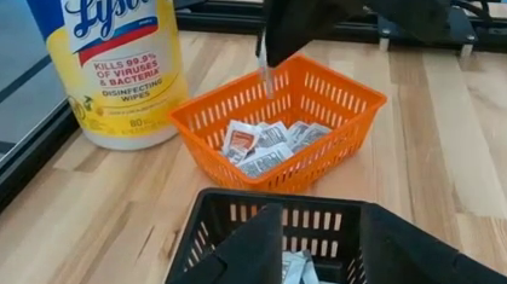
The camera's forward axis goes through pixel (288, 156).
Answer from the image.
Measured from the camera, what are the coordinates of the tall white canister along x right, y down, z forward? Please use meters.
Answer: -0.138, -0.095, 0.298
